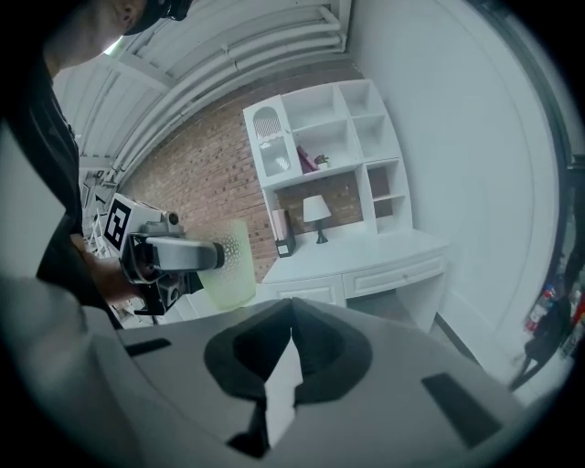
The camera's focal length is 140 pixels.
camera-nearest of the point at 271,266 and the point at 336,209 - the point at 336,209
